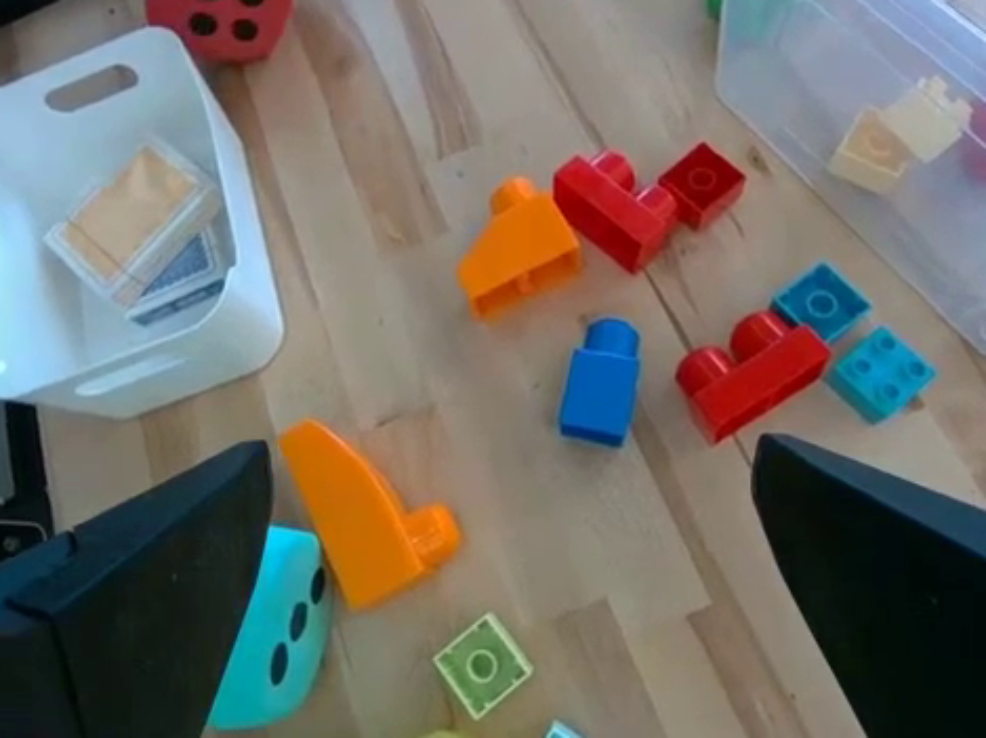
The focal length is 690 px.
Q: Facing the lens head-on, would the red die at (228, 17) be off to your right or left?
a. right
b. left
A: a. right
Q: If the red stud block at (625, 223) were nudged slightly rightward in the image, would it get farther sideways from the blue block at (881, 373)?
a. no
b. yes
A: a. no
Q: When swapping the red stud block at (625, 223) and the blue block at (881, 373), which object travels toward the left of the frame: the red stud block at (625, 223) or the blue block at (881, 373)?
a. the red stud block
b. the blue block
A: b. the blue block
